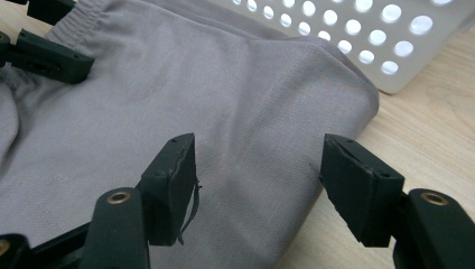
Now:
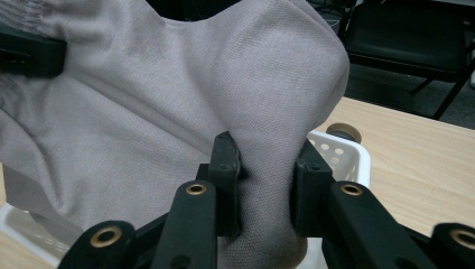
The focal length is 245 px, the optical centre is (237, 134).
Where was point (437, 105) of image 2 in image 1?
out of view
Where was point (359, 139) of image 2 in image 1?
out of view
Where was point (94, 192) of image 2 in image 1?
out of view
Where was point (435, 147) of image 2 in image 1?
out of view
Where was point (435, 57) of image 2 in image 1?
out of view
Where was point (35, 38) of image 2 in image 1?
moved
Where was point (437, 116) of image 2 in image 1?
out of view
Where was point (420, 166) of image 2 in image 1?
out of view
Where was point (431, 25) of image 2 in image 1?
out of view
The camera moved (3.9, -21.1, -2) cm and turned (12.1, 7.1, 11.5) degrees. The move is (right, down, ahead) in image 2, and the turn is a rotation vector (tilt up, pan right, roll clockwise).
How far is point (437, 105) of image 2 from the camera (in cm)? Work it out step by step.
Match in image 1: out of view, so can't triangulate
Estimated depth ~ 122.9 cm
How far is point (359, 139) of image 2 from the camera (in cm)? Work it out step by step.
Match in image 1: out of view, so can't triangulate
Estimated depth ~ 35.3 cm
